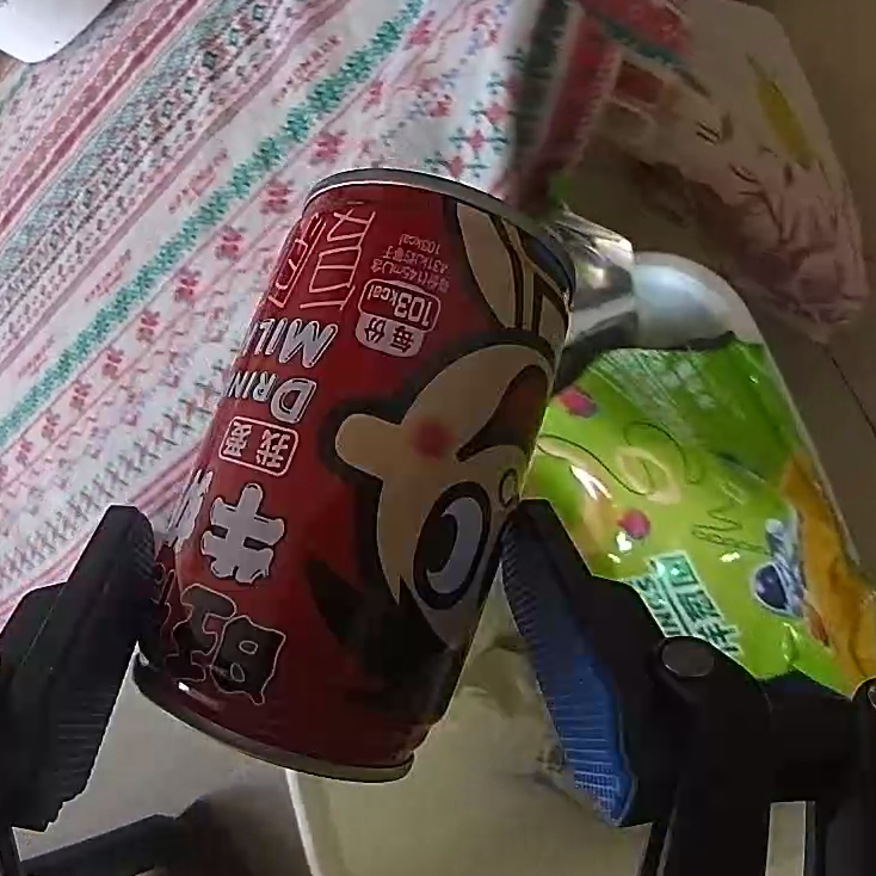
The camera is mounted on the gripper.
- What's the grasp width for the red milk-drink can at (328, 543) (cm)? Use a full sentence.
- The breadth of the red milk-drink can at (328, 543) is about 4.5 cm.
